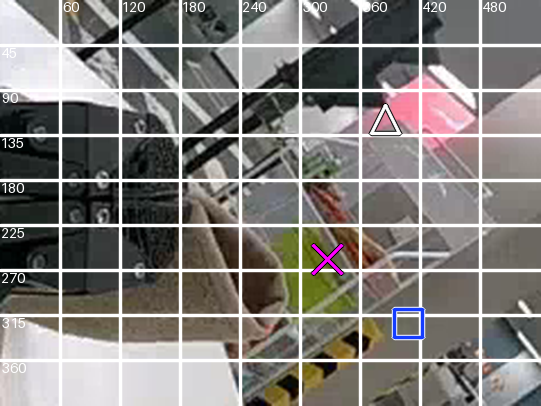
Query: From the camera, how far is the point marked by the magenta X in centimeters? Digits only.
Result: 180
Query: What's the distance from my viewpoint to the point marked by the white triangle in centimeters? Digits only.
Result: 294
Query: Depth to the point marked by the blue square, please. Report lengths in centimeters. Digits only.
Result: 236
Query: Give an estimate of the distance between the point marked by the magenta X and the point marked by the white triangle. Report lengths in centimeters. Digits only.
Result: 144
